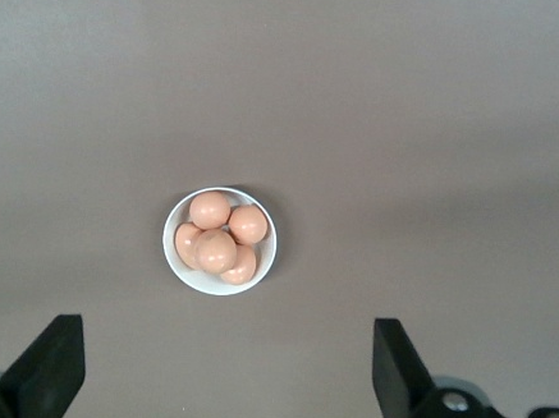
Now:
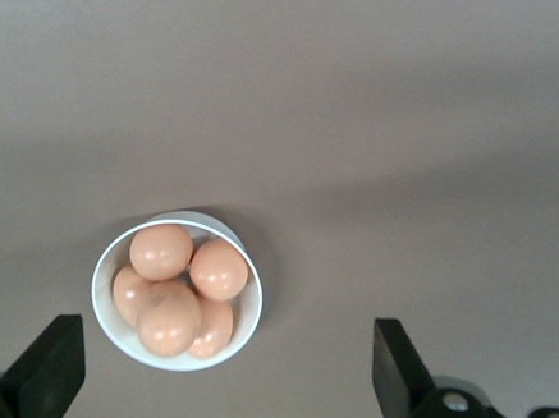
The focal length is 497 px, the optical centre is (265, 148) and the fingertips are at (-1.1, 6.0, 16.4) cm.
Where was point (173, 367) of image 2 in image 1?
[212, 291]
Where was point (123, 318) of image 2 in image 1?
[181, 258]
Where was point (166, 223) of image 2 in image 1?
[215, 189]
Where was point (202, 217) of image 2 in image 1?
[240, 193]
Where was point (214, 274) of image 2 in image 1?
[245, 224]
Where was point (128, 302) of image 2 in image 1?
[185, 247]
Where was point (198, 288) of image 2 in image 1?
[234, 233]
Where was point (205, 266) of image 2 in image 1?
[239, 219]
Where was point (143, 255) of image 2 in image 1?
[199, 210]
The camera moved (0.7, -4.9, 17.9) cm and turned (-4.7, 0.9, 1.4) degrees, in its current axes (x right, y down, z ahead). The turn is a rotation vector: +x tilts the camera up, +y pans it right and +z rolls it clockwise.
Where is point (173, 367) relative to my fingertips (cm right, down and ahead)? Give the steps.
In image 1: (212, 291)
Lens distortion: small
Corrected for the turn = (212, 291) rotated by (4.7, -0.9, -1.4) degrees = (208, 249)
Shift in y = 249 - 367 = -118 px
Pixels from centre = 249 - 148 = 101 px
Depth = (focal length * move down - pixels from centre * move ahead) / shift = (497 * (-4.9) - 101 * 17.9) / (-118) = (-2435.3 - 1807.9) / (-118) = -4243.2 / (-118) = 36.0 cm
Right of the camera = (x - centre x) * depth / focal length = (173 - 265) * 36.0 / 497 = -6.7 cm
Down from the camera = (y - centre y) * depth / focal length = (367 - 148) * 36.0 / 497 = 15.9 cm
From the fingertips = (right, down, depth) - fingertips = (-6.7, 15.9, 36.0) - (-1.1, 6.0, 16.4) = (-5.6, 9.9, 19.6) cm
Is that point where the fingertips would close? no
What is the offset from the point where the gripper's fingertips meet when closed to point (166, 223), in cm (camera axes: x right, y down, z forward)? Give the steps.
In image 1: (215, 189)
Lens distortion: small
Corrected for the turn = (215, 189) rotated by (4.7, -0.9, -1.4) degrees = (208, 149)
Shift in y = 149 - 223 = -74 px
Pixels from centre = 149 - 148 = 1 px
Depth = (focal length * move down - pixels from centre * move ahead) / shift = (497 * (-4.9) - 1 * 17.9) / (-74) = (-2435.3 - 17.9) / (-74) = -2453.2 / (-74) = 33.2 cm
Right of the camera = (x - centre x) * depth / focal length = (166 - 265) * 33.2 / 497 = -6.6 cm
Down from the camera = (y - centre y) * depth / focal length = (223 - 148) * 33.2 / 497 = 5.0 cm
From the fingertips = (right, down, depth) - fingertips = (-6.6, 5.0, 33.2) - (-1.1, 6.0, 16.4) = (-5.5, -1.0, 16.8) cm
Is that point where the fingertips would close? no
